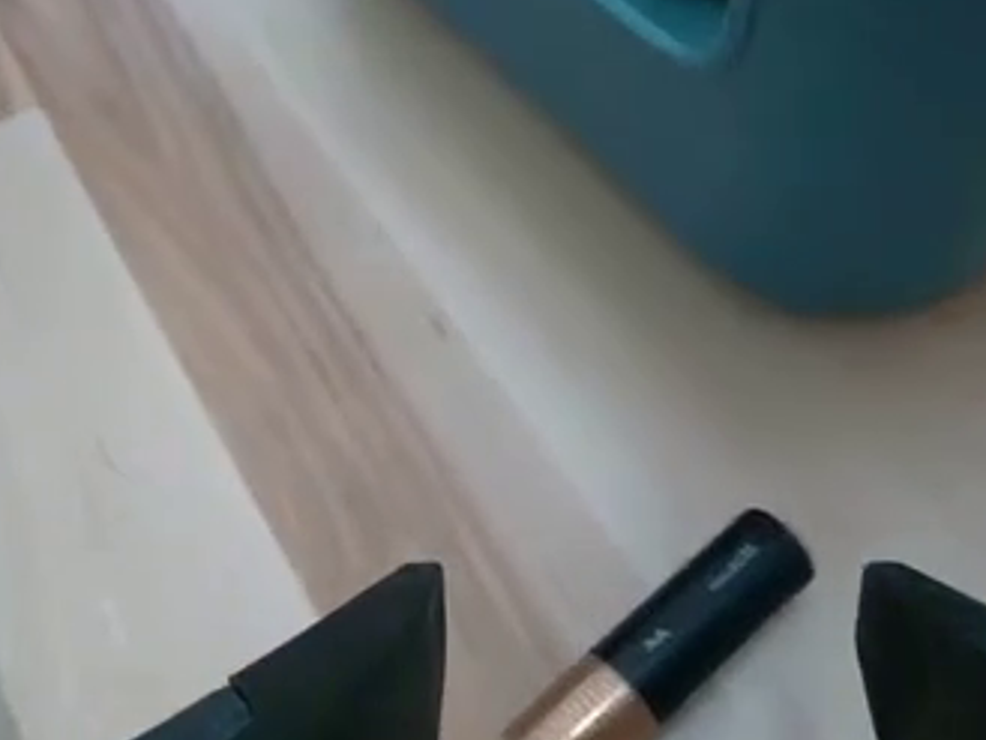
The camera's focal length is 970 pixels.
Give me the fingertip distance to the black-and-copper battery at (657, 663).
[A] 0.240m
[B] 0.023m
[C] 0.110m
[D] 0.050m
B
